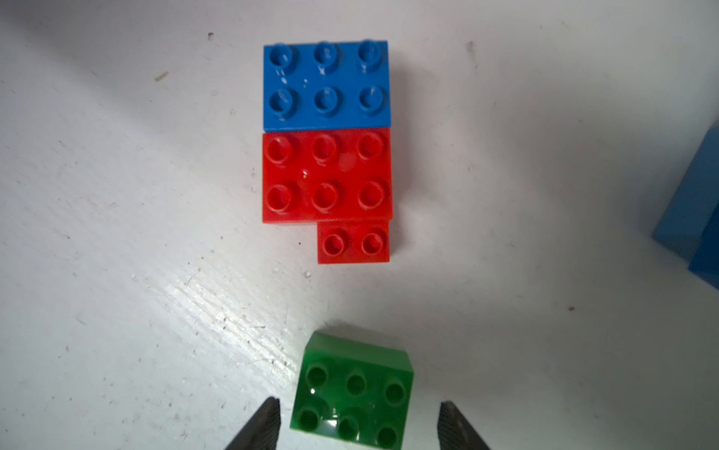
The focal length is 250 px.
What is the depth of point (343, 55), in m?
0.093
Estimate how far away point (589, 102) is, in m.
0.114
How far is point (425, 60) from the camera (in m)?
0.113
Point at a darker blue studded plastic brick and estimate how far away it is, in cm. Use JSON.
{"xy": [325, 80], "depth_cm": 9.4}
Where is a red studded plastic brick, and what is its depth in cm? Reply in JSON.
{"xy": [328, 169], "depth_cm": 9.5}
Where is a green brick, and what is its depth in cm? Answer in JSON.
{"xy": [355, 378], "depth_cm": 10.0}
